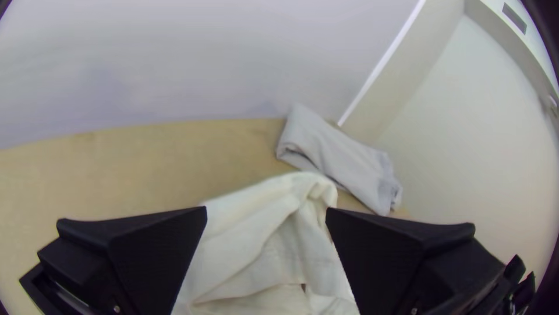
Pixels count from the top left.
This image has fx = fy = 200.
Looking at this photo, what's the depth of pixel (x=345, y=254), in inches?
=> 3 inches.
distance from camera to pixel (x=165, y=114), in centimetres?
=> 37 centimetres.
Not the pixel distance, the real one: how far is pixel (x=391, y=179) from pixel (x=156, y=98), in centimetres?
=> 53 centimetres.
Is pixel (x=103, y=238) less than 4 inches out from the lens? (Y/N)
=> Y.
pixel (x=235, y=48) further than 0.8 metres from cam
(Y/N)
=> N.
